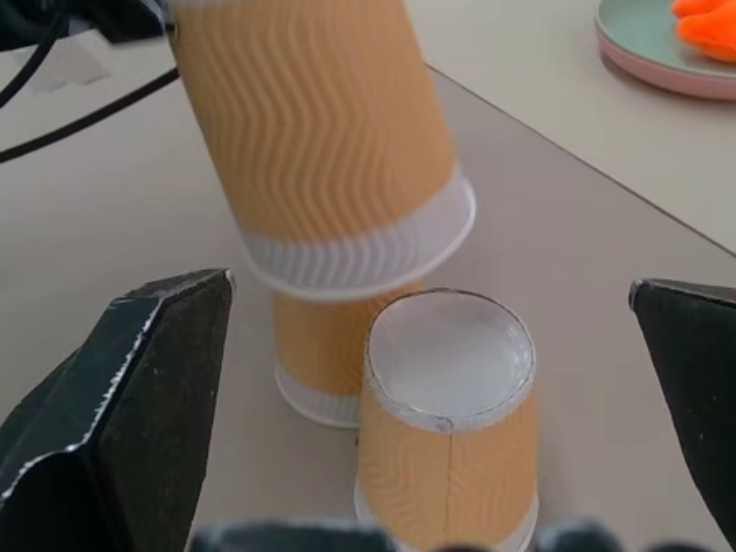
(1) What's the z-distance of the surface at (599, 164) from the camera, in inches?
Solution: 16.2 in
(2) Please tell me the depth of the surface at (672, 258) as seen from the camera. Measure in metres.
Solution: 0.344 m
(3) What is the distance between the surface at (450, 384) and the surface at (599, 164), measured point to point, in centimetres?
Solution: 27.6 cm
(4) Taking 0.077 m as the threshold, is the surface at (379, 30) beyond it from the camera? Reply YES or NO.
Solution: YES
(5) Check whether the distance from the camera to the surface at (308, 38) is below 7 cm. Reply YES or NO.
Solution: NO
